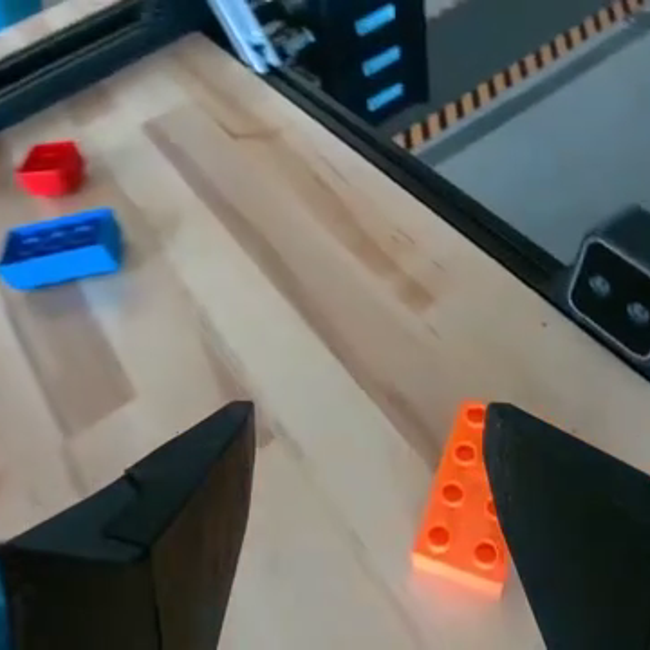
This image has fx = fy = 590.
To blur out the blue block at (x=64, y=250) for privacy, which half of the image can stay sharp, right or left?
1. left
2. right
2
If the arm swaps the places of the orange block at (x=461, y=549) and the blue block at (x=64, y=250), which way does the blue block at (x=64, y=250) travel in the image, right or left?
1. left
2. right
2
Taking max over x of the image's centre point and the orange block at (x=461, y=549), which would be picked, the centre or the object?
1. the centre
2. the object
2
